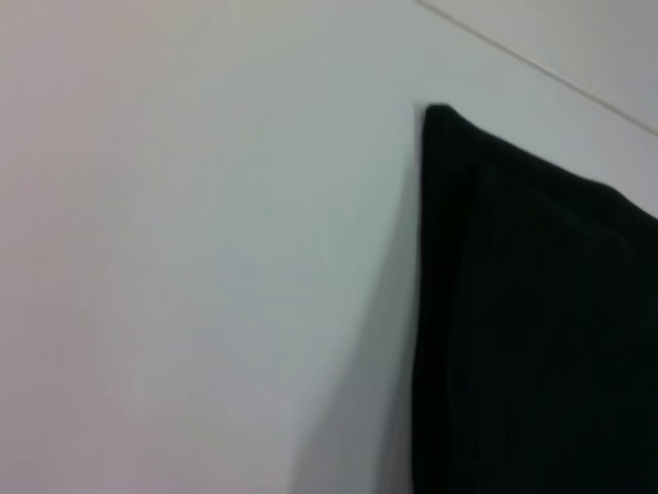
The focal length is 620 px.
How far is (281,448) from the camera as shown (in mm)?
201

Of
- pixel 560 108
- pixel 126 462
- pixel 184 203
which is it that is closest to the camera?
pixel 126 462

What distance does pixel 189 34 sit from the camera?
0.846ft

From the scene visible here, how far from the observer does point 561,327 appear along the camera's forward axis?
0.957 feet

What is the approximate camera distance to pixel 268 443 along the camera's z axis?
0.20m

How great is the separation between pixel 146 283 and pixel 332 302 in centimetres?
6.9

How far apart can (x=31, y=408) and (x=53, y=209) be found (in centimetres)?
6.2

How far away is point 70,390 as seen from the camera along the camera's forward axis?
17.7 centimetres

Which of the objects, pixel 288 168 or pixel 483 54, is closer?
pixel 288 168

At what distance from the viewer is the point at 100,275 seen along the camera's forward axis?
0.20m

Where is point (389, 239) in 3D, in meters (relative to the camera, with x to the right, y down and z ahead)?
(0.028, -0.005, 0.263)

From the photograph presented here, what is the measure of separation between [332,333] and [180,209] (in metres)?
0.07

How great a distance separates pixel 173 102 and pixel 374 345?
12.0 cm

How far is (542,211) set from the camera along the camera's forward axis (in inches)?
12.32

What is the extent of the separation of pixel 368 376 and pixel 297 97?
0.12 metres

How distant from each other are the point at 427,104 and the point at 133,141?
0.505 ft

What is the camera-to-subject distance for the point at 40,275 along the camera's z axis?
0.615ft

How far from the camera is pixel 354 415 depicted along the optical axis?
0.22 meters

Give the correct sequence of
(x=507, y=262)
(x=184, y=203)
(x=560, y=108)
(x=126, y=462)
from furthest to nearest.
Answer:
(x=560, y=108), (x=507, y=262), (x=184, y=203), (x=126, y=462)

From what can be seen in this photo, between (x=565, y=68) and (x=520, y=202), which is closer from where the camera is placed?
(x=520, y=202)

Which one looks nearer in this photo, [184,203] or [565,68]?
[184,203]

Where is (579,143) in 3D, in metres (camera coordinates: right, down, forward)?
(0.150, -0.063, 0.369)

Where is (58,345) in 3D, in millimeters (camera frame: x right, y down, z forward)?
(-75, 27, 181)
